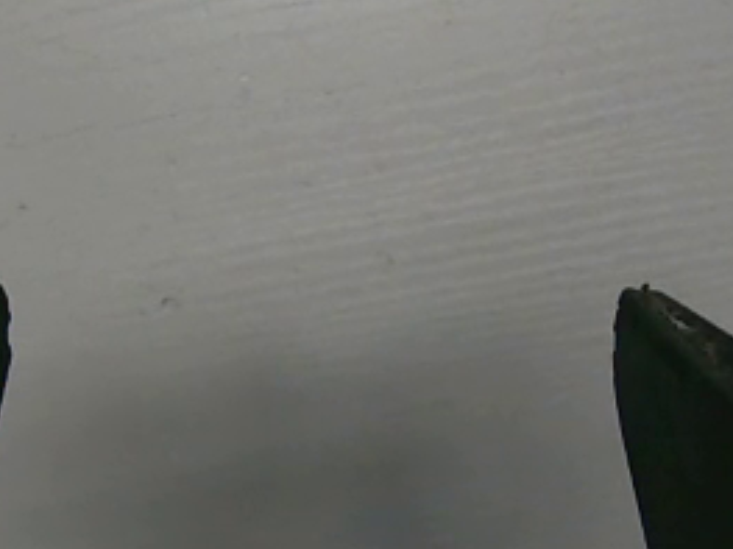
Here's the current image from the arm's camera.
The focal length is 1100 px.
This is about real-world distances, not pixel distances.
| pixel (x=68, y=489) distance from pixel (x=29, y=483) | 0.4 in |
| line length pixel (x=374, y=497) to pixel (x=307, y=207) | 2.9 in |
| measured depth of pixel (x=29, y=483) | 11.0 in |
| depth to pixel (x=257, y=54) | 10.2 in |
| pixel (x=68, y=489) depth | 11.0 in |
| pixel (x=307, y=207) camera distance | 10.4 in |
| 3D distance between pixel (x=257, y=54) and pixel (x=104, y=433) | 4.0 in |
